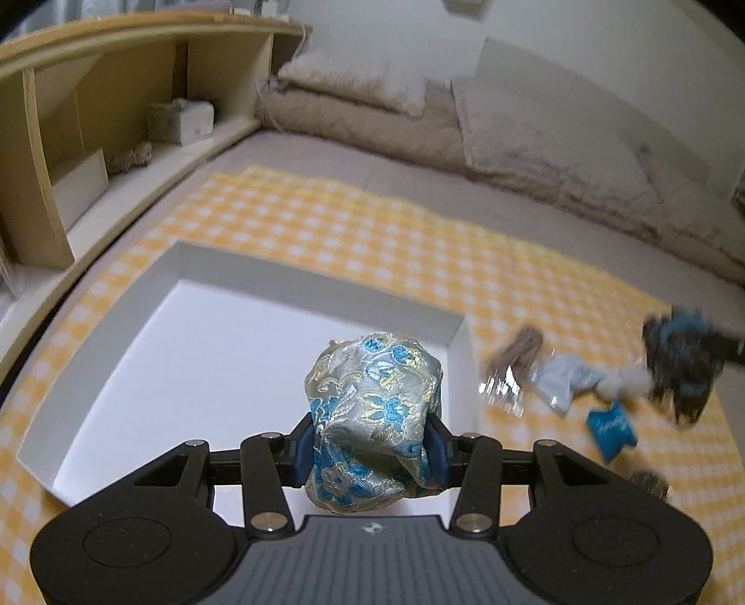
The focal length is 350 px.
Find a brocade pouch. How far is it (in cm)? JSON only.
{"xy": [373, 410], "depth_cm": 12.1}
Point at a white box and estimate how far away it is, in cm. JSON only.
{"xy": [140, 335], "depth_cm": 27.5}
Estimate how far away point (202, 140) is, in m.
0.583
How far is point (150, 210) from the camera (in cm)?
41.8
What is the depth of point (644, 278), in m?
0.625
